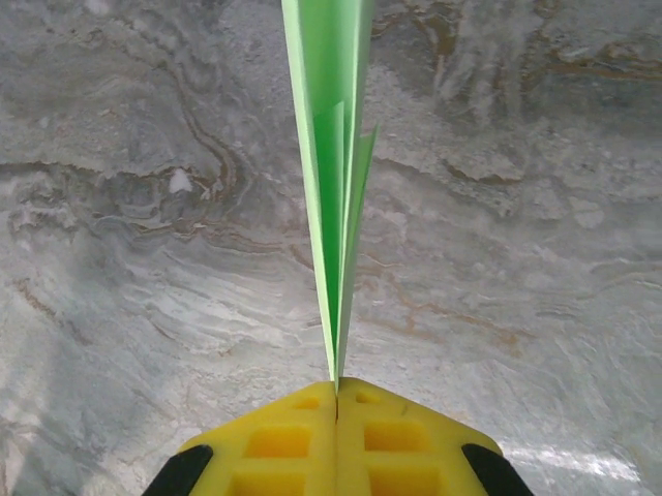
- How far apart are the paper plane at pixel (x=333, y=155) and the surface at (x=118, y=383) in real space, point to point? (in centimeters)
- 32.1 cm
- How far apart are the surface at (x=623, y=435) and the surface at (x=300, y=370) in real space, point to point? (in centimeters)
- 16.8 cm
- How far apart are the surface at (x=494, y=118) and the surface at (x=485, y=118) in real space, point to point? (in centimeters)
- 0.5 cm
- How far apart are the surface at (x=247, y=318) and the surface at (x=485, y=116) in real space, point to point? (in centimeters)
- 18.8 cm
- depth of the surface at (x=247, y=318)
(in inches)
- 10.6 in
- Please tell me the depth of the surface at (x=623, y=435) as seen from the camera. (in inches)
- 7.1 in
